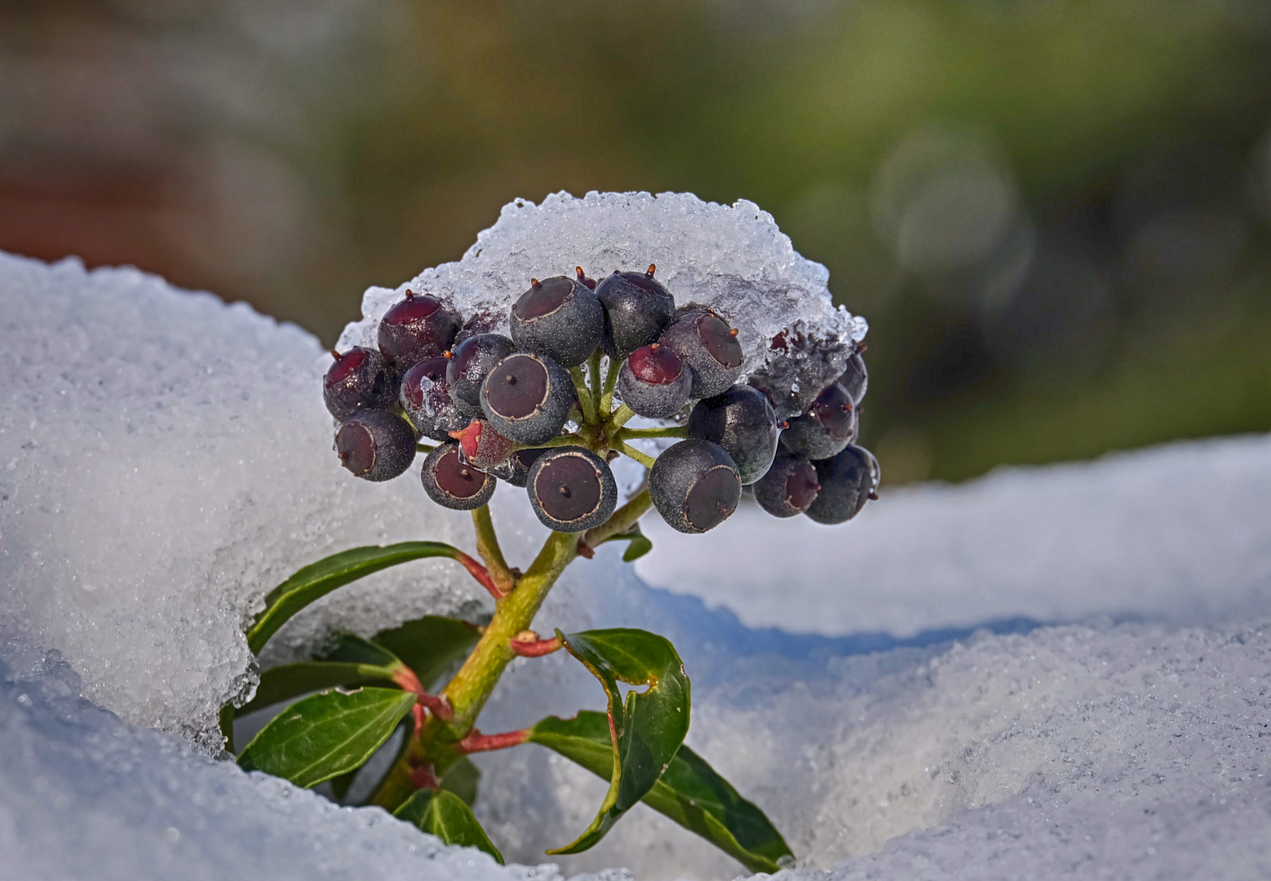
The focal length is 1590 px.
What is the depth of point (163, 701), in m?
0.142
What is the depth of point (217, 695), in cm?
14.5
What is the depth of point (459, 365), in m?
0.139
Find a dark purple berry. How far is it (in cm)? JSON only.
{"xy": [738, 428], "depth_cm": 13.9}
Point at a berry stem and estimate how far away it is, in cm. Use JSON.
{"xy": [492, 551], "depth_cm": 15.2}
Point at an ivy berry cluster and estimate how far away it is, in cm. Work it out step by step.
Location: (567, 391)
Opposite edges: (327, 377), (876, 460)
Size in the image = sqrt((876 - 327)^2 + (460 - 377)^2) = 555 px
Real size: about 4.9 cm
Distance from the camera = focal length * real size / size in the image = 1590 * 4.9 / 555 = 14.0 cm
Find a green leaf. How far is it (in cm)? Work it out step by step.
Location: (675, 792)
Opposite edges: (546, 719), (792, 856)
Size in the image = sqrt((792 - 546)^2 + (856 - 719)^2) = 282 px
Real size: about 2.8 cm
Distance from the camera = focal length * real size / size in the image = 1590 * 2.8 / 282 = 15.8 cm
